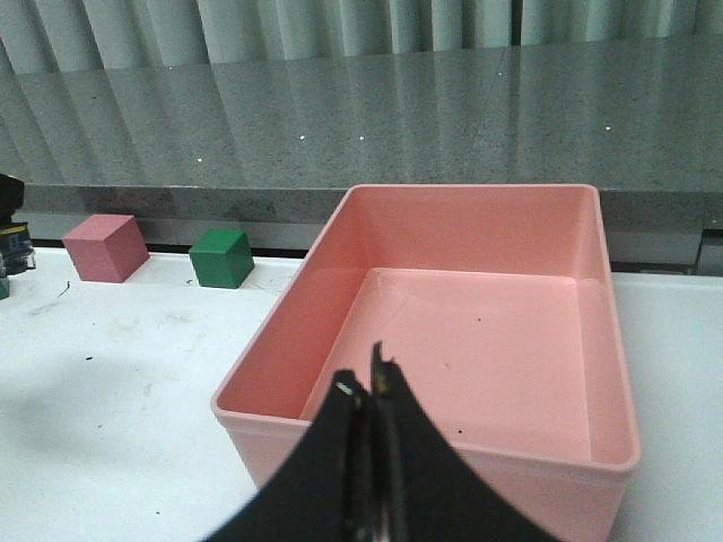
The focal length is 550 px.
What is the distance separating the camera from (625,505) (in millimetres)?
365

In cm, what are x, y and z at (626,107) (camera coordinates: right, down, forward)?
(33.5, -18.7, 70.1)

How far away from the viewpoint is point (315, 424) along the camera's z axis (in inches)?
3.54

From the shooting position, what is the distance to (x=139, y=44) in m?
1.330

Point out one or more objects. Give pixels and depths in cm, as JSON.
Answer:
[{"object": "tray", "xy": [452, 340], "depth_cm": 51.1}]

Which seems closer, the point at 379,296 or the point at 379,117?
the point at 379,296

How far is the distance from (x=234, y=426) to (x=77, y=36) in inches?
52.84

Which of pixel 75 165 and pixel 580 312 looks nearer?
pixel 580 312

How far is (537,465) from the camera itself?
286 millimetres

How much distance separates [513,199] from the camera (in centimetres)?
54.0

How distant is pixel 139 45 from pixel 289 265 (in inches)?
37.46

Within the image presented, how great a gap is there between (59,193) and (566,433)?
65.1 centimetres

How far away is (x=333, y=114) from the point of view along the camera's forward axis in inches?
31.70

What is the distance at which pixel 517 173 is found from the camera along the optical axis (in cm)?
58.4

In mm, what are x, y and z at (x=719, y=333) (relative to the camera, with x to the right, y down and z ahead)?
(309, 65, 481)

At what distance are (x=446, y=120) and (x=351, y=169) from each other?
6.98 inches

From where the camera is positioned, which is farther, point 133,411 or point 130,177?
point 130,177

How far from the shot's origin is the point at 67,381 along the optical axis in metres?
0.537
